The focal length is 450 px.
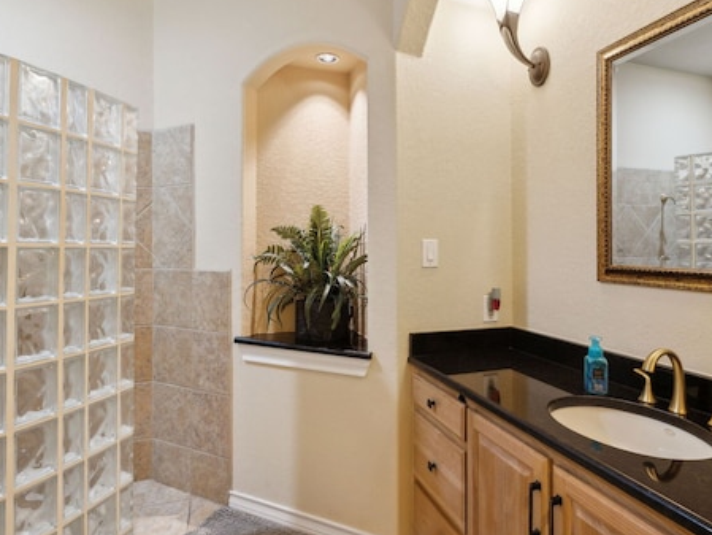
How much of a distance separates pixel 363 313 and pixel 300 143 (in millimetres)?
1040

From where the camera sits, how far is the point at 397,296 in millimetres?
1909

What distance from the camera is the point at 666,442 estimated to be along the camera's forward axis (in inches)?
45.9

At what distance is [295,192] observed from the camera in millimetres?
2570

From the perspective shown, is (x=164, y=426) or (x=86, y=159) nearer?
(x=86, y=159)

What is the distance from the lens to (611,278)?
5.09 feet

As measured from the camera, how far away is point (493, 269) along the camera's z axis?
2036 mm

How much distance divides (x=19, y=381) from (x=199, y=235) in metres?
1.19

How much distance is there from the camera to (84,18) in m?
2.57

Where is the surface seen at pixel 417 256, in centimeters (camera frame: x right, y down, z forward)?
(27, -5, 193)

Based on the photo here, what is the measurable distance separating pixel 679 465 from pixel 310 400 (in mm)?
1533

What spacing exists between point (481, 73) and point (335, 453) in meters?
1.83

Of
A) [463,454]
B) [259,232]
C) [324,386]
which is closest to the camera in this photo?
[463,454]

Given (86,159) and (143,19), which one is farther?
(143,19)

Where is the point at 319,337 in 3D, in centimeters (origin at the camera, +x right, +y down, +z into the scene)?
(-17, 33, 217)

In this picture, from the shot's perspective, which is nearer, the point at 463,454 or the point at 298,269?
the point at 463,454

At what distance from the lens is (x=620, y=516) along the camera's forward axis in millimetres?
856

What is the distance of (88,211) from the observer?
1.59m

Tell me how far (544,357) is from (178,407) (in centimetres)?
193

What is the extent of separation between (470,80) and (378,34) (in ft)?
1.47

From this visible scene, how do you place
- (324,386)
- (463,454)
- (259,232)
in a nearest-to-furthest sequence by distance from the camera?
(463,454), (324,386), (259,232)

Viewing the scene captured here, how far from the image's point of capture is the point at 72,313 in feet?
5.13

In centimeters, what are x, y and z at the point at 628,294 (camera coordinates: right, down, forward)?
(93, 9, 150)
